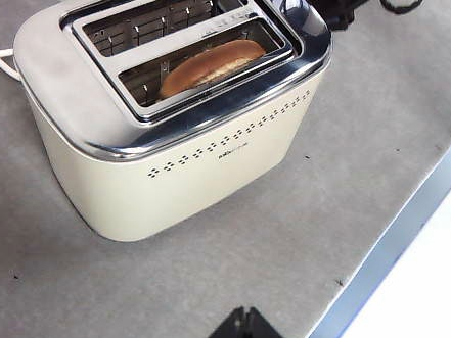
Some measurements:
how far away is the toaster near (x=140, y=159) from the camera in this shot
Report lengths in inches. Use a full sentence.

In this image, the depth of the toaster near (x=140, y=159) is roughly 13.1 inches.

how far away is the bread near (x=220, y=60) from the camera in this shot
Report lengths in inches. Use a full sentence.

In this image, the depth of the bread near (x=220, y=60) is roughly 14.6 inches.

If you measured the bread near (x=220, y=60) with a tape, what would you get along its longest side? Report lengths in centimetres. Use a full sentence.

Lengthwise, the bread near (x=220, y=60) comes in at around 9.0 centimetres.

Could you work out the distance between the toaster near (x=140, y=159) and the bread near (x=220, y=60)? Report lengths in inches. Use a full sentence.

Between the toaster near (x=140, y=159) and the bread near (x=220, y=60), the distance is 4.3 inches.

